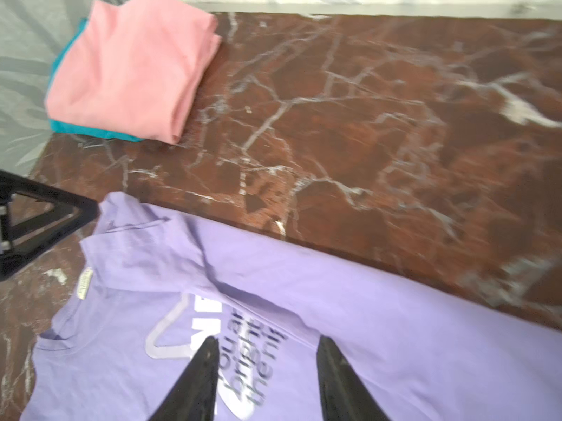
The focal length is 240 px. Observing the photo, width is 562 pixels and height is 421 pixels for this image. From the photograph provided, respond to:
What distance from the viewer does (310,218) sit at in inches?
10.05

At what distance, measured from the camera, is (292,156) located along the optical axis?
282 mm

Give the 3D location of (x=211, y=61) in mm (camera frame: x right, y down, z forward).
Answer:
(-109, -219, 367)

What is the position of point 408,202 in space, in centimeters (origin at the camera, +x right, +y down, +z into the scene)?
(12.0, -0.7, 23.5)

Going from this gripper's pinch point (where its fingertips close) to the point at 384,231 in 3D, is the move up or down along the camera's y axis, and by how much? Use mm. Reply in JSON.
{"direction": "up", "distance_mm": 32}

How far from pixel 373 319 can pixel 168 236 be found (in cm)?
23.5

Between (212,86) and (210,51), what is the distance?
5.9 cm

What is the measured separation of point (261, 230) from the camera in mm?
266

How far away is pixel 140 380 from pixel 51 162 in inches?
16.06

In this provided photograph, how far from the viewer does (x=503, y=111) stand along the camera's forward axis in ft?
0.778

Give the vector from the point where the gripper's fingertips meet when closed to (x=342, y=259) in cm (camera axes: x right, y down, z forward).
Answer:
(6.5, -0.7, 13.5)

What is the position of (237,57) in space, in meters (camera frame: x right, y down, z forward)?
(-0.066, -0.216, 0.354)

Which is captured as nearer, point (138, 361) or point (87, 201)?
point (87, 201)

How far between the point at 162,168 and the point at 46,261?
9.06 inches

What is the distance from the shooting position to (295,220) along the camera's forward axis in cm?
25.9

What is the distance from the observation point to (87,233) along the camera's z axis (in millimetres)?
334

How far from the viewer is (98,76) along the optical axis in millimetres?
351

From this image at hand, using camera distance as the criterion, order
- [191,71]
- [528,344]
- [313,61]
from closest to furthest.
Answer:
[528,344] < [313,61] < [191,71]

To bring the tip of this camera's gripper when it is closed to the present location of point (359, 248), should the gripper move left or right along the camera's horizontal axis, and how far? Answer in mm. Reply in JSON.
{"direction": "right", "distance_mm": 82}

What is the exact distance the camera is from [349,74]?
293 millimetres

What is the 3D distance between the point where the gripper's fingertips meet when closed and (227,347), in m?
0.171

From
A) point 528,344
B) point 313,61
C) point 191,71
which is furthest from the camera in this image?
point 191,71

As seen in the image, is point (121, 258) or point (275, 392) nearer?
point (275, 392)

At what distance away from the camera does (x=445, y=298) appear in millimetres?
205

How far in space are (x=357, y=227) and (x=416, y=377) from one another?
0.122 metres

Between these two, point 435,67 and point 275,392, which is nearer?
point 275,392

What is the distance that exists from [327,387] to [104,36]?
51.9 cm
